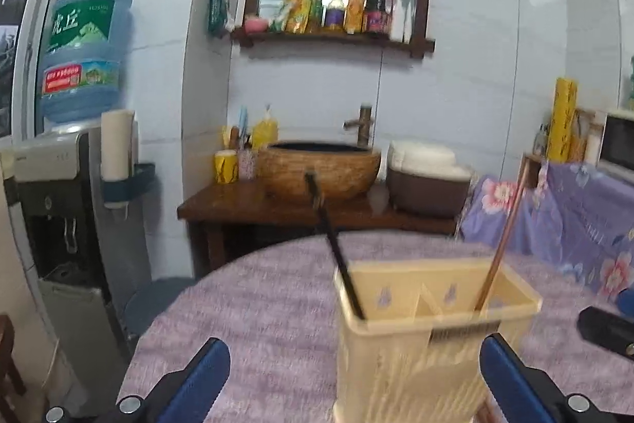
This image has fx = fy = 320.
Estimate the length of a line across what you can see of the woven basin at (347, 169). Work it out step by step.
Physical size: about 35.4 cm
Edges: (257, 170), (377, 170)
Size in the image = 377 - 257 = 120 px
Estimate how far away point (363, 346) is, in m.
0.173
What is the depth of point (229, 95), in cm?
106.6
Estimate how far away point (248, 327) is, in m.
0.378
